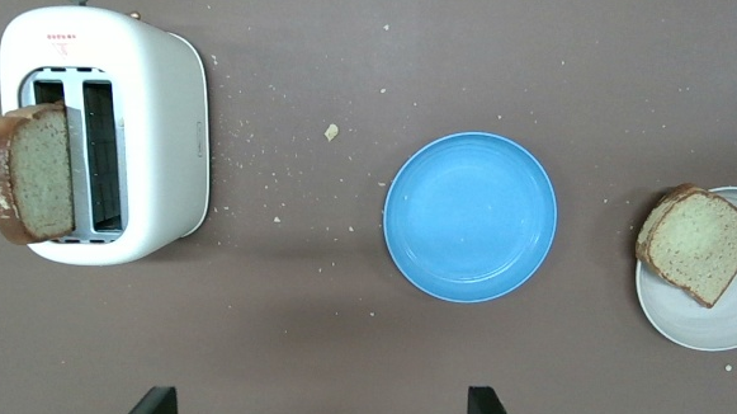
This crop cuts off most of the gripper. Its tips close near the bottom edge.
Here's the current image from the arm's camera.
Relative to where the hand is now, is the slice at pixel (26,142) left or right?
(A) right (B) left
B
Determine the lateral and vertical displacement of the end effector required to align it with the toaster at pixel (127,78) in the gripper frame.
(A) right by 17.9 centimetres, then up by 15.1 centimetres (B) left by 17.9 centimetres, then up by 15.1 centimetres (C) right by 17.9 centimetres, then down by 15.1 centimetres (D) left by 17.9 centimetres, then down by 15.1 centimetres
B
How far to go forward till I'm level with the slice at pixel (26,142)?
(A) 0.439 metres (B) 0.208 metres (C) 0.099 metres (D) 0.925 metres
B
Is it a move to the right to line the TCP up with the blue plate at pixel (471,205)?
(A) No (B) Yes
B
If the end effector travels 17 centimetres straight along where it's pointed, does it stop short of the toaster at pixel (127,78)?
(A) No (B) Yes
B
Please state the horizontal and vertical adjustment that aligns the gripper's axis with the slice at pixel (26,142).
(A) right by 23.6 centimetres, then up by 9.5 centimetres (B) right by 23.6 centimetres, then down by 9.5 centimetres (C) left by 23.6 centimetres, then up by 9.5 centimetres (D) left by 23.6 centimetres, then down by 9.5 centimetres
C
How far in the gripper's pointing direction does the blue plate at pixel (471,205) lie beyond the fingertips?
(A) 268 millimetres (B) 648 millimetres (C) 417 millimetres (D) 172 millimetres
C
